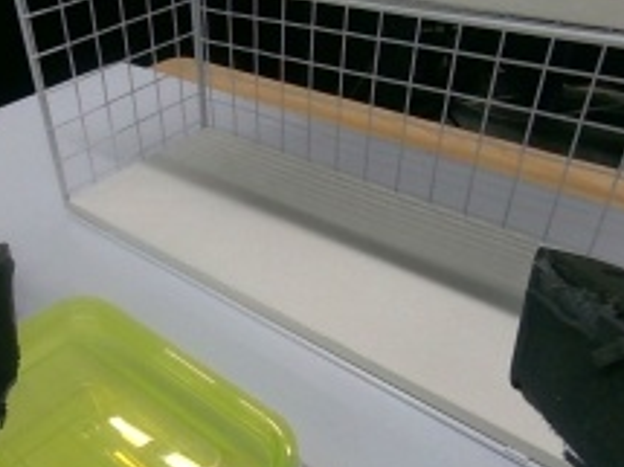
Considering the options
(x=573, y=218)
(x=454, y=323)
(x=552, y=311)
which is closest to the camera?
(x=552, y=311)

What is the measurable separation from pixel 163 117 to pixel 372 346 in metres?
0.35

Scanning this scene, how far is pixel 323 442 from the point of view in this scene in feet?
0.99

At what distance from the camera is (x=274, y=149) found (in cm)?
52.2

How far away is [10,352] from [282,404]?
246 millimetres

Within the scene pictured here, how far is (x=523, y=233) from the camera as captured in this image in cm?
44.9

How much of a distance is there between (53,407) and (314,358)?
141 millimetres

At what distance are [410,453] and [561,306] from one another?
23.2 cm

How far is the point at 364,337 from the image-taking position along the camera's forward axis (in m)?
0.34

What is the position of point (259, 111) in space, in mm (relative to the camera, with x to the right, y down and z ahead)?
(-52, -117, 611)

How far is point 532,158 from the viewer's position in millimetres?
542

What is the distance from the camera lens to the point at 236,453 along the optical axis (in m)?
0.29

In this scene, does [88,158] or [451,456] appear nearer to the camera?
[451,456]

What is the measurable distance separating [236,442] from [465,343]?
0.13m

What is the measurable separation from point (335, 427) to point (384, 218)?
0.17m

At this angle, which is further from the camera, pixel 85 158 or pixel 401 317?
pixel 85 158

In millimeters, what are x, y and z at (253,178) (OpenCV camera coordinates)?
(-45, -42, 482)

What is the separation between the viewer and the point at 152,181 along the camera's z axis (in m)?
0.47

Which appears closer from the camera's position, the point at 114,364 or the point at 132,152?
the point at 114,364

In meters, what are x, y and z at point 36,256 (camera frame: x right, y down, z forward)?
(-0.190, 0.016, 0.411)

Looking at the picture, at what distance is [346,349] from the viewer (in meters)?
0.34

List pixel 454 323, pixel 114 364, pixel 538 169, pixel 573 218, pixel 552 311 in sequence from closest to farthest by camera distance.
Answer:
pixel 552 311, pixel 114 364, pixel 454 323, pixel 573 218, pixel 538 169

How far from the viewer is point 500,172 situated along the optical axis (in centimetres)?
51.7
